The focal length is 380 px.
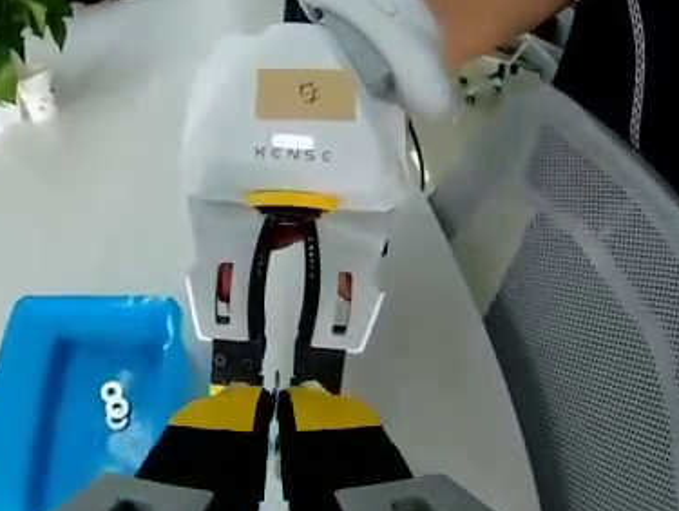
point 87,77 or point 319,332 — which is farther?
point 87,77

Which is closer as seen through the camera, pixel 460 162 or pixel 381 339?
pixel 381 339

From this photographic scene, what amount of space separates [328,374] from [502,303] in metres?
0.210

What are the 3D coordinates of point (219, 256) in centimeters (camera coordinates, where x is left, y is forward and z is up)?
(5.0, 15.5, -0.1)

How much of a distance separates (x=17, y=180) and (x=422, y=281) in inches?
18.58

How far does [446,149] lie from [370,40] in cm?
186.9

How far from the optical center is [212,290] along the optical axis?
0.156m

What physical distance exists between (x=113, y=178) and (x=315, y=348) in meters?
0.330

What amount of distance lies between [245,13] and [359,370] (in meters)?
0.998

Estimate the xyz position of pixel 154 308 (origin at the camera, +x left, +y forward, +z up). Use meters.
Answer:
(0.108, 0.208, -0.034)

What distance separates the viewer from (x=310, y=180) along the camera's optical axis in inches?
3.73

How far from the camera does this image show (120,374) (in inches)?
8.67

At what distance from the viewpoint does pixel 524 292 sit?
0.967ft

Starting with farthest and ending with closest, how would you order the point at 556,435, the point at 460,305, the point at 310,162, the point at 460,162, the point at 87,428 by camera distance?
the point at 460,162
the point at 460,305
the point at 556,435
the point at 87,428
the point at 310,162

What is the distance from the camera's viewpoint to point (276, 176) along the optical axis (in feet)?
0.307

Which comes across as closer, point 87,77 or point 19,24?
point 19,24

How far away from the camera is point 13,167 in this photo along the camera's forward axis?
1.165 ft

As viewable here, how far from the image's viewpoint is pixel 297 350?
6.35 inches

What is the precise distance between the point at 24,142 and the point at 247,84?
0.535 metres

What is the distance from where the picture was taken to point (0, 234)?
0.281m

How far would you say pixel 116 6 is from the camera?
104.5 cm

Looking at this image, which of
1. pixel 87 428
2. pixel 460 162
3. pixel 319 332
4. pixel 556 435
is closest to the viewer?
pixel 319 332

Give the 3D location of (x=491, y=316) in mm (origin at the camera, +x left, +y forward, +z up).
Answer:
(-136, 319, -55)
